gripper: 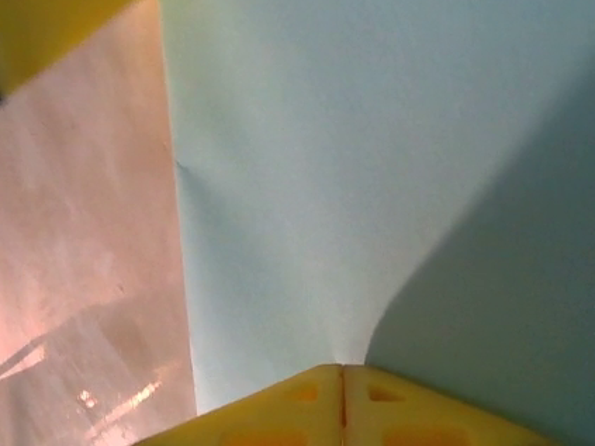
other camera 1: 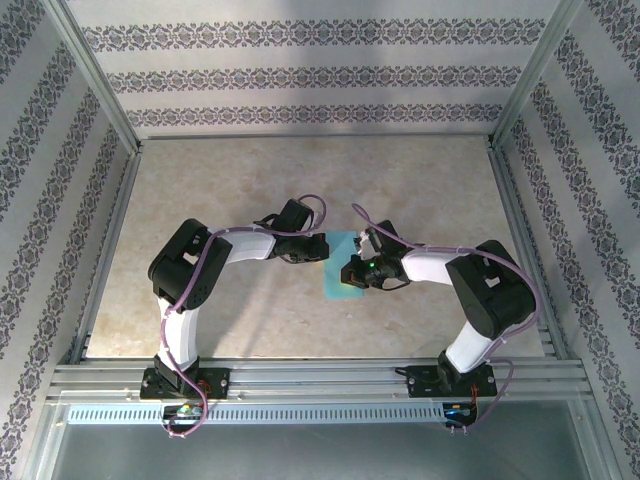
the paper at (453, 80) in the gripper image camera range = 6.4 centimeters
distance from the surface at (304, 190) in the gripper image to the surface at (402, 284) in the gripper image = 2.2 centimeters
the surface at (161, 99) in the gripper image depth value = 11.1 centimeters
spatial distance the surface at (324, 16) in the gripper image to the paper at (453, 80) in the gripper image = 2.2 centimeters
